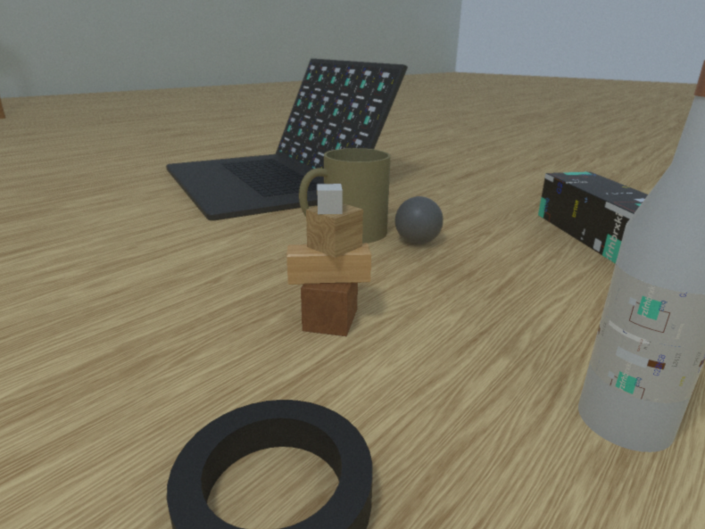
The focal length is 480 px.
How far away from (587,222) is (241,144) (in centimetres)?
89.3

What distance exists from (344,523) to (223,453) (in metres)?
0.09

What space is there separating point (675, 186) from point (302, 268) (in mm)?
269

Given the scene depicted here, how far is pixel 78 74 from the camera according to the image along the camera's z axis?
2.37 meters

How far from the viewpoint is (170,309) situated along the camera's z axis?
0.47 metres

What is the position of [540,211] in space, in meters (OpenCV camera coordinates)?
(0.288, -0.081, 0.733)

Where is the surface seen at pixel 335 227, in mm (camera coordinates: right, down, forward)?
(-14, -30, 389)

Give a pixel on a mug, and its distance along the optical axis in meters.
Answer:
[357,185], 0.593 meters

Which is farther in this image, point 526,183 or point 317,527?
point 526,183

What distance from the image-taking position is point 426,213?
1.927 feet

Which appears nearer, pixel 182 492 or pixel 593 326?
pixel 182 492

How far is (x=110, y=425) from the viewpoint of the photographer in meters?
0.32

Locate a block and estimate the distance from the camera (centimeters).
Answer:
[329, 199], 39.1 centimeters

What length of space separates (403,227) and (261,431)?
0.36 meters

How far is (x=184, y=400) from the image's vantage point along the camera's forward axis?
0.35 metres

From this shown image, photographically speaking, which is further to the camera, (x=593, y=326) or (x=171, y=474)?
(x=593, y=326)

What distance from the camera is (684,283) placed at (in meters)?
0.26

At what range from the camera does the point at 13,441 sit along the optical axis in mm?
309

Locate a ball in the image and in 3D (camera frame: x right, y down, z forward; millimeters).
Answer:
(418,220), at (82, -54, 587)

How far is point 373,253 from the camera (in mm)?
596
